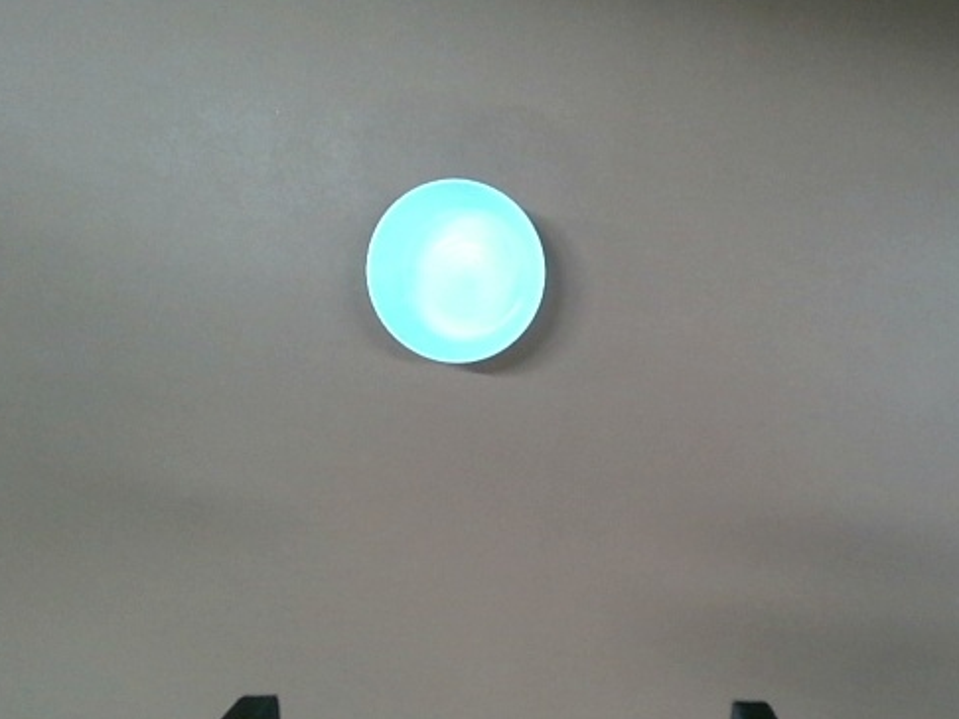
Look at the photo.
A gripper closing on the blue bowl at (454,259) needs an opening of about 12.0 centimetres.
